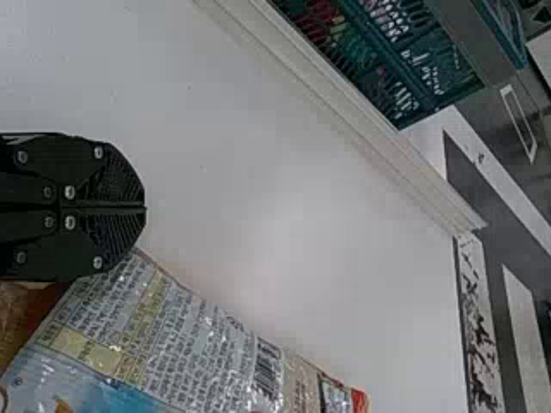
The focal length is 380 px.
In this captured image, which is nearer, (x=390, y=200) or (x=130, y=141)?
(x=130, y=141)

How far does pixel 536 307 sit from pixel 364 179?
11.787 feet

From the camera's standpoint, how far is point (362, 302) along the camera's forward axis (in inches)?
13.19

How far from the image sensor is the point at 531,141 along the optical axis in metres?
5.58

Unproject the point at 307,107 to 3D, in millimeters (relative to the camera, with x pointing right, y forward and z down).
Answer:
(31, 372, -98)

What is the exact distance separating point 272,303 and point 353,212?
146mm

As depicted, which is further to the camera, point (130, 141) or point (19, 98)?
point (130, 141)

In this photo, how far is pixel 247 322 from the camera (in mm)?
244

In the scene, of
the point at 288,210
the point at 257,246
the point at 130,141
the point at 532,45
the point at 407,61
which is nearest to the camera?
the point at 130,141

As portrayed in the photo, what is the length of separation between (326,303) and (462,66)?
0.923 ft

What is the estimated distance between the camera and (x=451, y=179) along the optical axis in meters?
2.81

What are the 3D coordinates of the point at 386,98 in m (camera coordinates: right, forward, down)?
(0.128, 0.437, -0.125)

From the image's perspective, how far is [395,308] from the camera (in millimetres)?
367

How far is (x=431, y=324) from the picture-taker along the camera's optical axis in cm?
40.4

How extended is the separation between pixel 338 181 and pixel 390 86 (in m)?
0.14

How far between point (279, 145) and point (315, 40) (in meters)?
0.15

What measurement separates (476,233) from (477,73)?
2.73 m

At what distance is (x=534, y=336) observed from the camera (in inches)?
114.36

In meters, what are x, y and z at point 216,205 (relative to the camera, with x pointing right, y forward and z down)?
(-0.041, 0.257, -0.001)

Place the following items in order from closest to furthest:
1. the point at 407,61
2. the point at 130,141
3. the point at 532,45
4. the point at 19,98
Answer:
the point at 19,98 → the point at 130,141 → the point at 407,61 → the point at 532,45

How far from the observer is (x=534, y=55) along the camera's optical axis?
24.426 feet

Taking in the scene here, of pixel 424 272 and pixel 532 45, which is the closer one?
pixel 424 272

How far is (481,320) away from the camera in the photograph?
7.711 feet
